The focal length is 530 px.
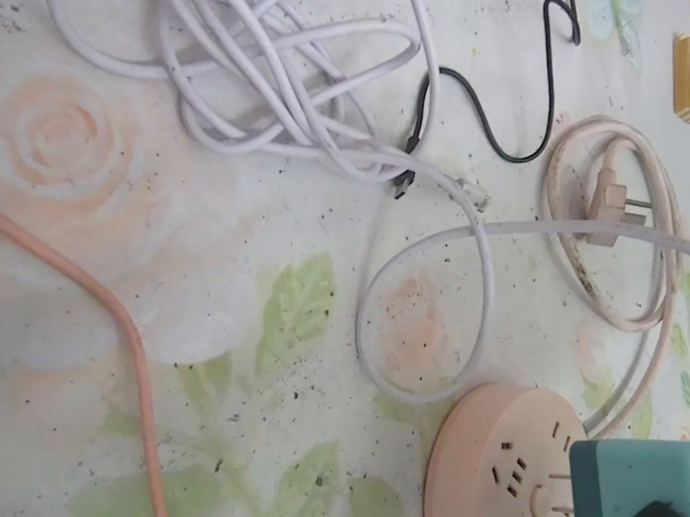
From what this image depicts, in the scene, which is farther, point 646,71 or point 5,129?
point 646,71

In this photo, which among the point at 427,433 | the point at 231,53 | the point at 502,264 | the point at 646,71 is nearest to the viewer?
the point at 231,53

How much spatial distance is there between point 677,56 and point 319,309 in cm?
43.1

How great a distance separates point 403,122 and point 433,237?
0.052m

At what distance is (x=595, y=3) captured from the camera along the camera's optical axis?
0.387 m

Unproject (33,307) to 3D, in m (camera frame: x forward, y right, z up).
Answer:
(0.153, -0.088, -0.014)

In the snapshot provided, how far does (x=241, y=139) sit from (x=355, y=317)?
7.9 centimetres

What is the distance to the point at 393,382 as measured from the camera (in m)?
0.231

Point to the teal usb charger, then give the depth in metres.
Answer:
[641, 497], 0.177 metres

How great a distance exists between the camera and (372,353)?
22.6 centimetres

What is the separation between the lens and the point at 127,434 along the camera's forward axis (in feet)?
0.536

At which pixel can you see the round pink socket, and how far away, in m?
(488, 510), 0.216 m

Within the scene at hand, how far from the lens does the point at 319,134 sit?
0.202 meters

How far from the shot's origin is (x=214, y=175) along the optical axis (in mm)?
192

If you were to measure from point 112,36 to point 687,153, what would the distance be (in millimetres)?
476

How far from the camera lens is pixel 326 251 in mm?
217

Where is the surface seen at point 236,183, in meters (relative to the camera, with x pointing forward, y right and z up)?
(0.197, -0.039, 0.024)

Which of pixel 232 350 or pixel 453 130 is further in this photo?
pixel 453 130

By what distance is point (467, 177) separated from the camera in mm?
278
